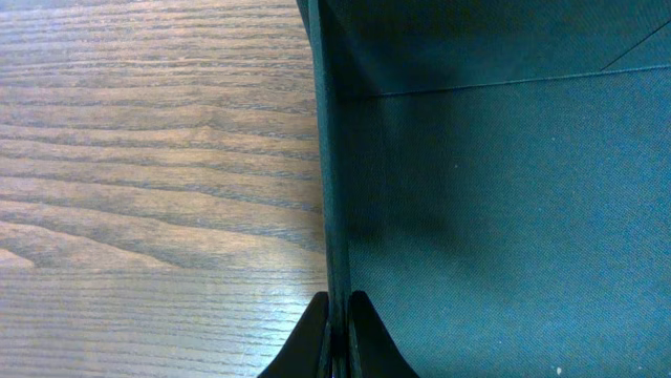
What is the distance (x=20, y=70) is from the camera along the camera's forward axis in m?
0.185

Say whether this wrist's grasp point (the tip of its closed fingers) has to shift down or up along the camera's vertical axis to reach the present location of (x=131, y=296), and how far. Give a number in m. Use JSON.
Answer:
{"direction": "down", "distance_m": 0.019}

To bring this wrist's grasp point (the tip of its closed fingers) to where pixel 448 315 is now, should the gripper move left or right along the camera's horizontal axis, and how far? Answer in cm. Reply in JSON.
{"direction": "right", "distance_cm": 4.8}

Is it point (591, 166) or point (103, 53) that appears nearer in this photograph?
point (591, 166)

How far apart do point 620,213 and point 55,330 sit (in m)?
0.267

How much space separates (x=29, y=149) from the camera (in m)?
0.179

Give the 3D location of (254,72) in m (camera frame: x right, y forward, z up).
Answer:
(-0.042, 0.171, 0.058)

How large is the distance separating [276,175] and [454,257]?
9.0 centimetres

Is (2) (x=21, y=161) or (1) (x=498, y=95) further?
(2) (x=21, y=161)

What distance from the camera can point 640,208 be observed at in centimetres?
14.2

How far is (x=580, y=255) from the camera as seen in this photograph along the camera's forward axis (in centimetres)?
14.3

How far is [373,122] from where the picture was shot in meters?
0.156

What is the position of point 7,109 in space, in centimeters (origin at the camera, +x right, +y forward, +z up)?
(-17.9, 18.3, 4.3)

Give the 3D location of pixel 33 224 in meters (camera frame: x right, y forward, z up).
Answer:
(-0.158, 0.174, -0.018)

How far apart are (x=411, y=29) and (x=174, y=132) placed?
126 mm

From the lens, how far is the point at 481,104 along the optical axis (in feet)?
0.498

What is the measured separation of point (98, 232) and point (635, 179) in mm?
250

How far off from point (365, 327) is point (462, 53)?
0.102m

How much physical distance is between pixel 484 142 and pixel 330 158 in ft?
0.310

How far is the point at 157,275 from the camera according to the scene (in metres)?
0.164

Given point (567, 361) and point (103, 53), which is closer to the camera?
point (567, 361)

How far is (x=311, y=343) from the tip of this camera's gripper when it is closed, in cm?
3.1

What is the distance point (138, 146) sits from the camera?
0.566ft

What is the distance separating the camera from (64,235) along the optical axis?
0.562 ft

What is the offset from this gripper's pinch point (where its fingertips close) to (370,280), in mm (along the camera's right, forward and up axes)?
(15, 57, -7)
